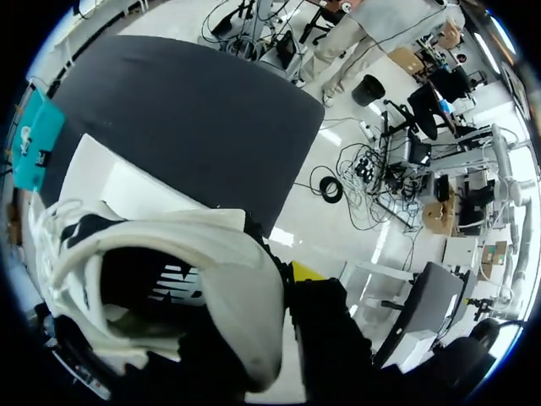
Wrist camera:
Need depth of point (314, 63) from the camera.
41.1 in
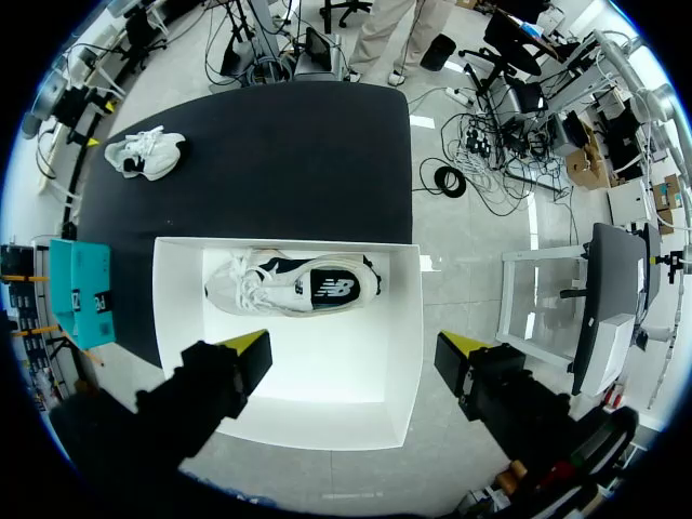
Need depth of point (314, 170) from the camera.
15.8 in
